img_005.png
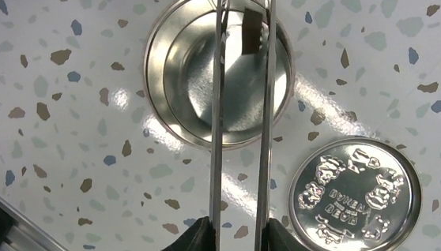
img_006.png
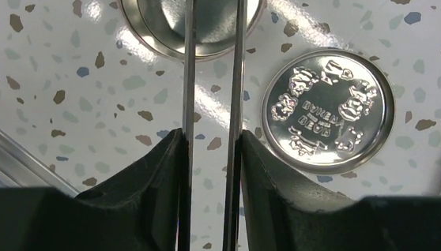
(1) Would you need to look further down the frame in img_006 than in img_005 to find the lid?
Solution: no
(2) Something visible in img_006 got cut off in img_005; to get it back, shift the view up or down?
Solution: down
